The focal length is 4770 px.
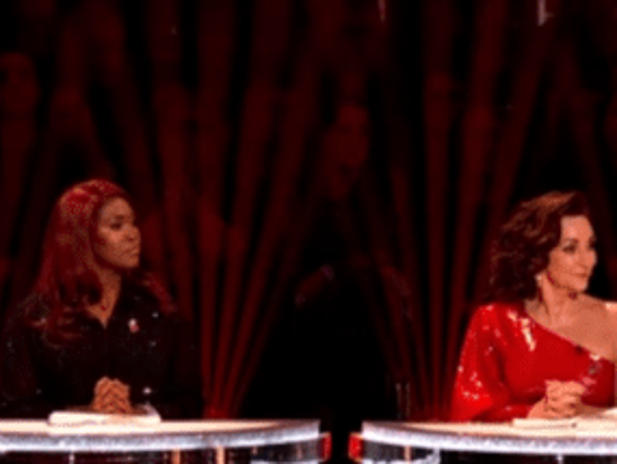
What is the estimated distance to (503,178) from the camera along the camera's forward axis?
18691mm

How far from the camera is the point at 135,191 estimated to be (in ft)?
60.5

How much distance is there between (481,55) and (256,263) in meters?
1.73

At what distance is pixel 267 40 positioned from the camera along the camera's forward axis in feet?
65.0

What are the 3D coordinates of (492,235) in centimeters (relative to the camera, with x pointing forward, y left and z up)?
(1873, -72, -1)

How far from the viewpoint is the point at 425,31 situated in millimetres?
20661

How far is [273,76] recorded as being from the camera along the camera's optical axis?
63.6 feet

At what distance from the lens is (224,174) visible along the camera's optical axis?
64.6ft

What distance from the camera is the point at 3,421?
12749 millimetres

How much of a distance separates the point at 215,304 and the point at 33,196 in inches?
32.3

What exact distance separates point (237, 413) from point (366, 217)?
88 cm

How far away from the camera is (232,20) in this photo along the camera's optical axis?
66.7 ft

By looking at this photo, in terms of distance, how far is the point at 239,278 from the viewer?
18363 millimetres

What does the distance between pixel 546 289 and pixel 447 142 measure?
17.0 feet

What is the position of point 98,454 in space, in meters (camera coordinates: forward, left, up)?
(11.71, 0.52, -0.55)

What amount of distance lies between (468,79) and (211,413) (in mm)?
2203

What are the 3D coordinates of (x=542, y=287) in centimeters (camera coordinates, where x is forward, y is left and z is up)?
(1348, -66, -16)

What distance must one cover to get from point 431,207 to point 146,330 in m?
4.91
